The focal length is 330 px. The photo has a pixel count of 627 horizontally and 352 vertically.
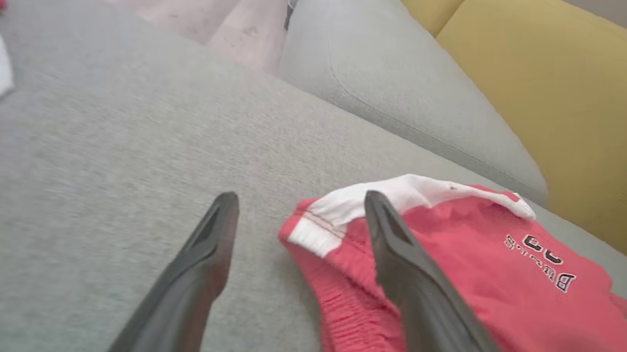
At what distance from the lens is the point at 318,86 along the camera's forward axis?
556 millimetres

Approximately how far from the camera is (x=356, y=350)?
13.4cm

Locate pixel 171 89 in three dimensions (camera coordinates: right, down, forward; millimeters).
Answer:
(-102, -62, 230)

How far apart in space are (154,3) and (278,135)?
1.17m

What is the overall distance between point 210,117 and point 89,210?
10.7cm

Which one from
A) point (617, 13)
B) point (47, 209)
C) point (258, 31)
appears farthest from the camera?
point (258, 31)

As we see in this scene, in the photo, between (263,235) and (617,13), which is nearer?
(263,235)

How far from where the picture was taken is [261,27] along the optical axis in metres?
1.46

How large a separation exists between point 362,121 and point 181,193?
24.0cm

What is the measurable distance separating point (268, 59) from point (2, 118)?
1183 millimetres

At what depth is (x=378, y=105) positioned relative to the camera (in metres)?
0.54

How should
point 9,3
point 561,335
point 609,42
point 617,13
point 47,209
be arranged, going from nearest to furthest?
1. point 47,209
2. point 561,335
3. point 9,3
4. point 609,42
5. point 617,13

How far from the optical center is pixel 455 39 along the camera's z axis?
1337mm

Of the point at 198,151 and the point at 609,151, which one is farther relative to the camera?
the point at 609,151

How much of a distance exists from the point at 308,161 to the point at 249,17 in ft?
4.75

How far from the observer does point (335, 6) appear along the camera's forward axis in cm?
86.4

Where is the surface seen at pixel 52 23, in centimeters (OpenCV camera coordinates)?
(-18.8, -11.1, 22.1)

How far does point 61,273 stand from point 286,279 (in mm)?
98

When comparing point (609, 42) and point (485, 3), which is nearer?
point (609, 42)

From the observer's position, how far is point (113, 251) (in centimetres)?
13.6

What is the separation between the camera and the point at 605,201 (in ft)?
2.13

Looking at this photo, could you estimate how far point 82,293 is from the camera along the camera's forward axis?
0.12 meters

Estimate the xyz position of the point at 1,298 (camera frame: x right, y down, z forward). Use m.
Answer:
(-0.111, 0.044, 0.107)
